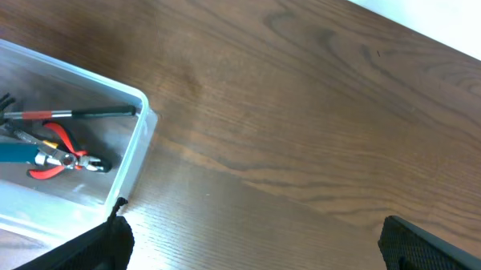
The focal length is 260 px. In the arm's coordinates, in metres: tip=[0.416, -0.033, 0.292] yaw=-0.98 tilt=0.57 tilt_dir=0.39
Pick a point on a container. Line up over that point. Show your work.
Container: pixel (54, 207)
Spot straight below the gripper: (229, 190)
Offset right in the picture ≈ -0.249 m
Offset up in the picture ≈ -0.026 m
Picture right, in the arm's axes = (cos(yaw), sin(yaw)) = (cos(-0.98), sin(-0.98)) = (0.557, -0.830)
Picture up, in the arm's axes = (-sin(yaw), cos(yaw)) = (0.830, 0.557)
Move = offset right × picture right + offset up × picture up = -0.249 × (0.557, -0.830) + (-0.026) × (0.830, 0.557) = (-0.160, 0.192) m
Target = tip + move = (0.416, -0.033) + (-0.160, 0.192) = (0.256, 0.159) m
Distance to move = √((-0.160)² + 0.192²) = 0.250 m
Lined up before moving (within 0.02 m)? 0.250 ≥ 0.02, so no
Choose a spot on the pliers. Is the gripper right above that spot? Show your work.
Pliers: pixel (66, 156)
Spot straight below the gripper: (229, 190)
Offset right in the picture ≈ -0.218 m
Offset up in the picture ≈ 0.045 m
Picture right, in the arm's axes = (cos(yaw), sin(yaw)) = (cos(-0.98), sin(-0.98)) = (0.557, -0.830)
Picture up, in the arm's axes = (-sin(yaw), cos(yaw)) = (0.830, 0.557)
Move = offset right × picture right + offset up × picture up = -0.218 × (0.557, -0.830) + 0.045 × (0.830, 0.557) = (-0.084, 0.206) m
Target = tip + move = (0.416, -0.033) + (-0.084, 0.206) = (0.332, 0.173) m
Distance to move = √((-0.084)² + 0.206²) = 0.222 m
Lined up (within 0.02 m)? 0.222 ≥ 0.02, so no
